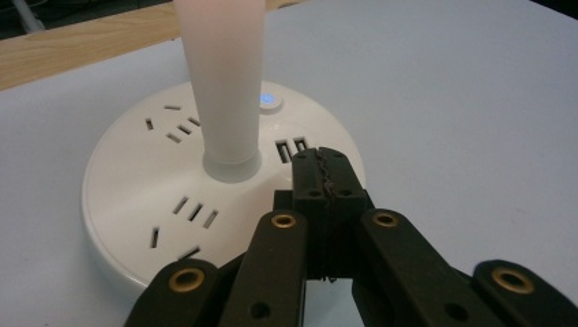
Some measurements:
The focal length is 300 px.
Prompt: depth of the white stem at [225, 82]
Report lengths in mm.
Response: 83mm.

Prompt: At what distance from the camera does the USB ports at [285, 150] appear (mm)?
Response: 132mm.

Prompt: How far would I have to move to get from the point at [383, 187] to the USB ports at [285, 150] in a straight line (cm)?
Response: 6.4cm.

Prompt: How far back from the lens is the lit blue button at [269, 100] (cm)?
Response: 14.7cm.

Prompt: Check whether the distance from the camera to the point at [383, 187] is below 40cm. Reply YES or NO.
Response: YES.

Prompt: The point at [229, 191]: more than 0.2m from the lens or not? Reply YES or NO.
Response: NO.

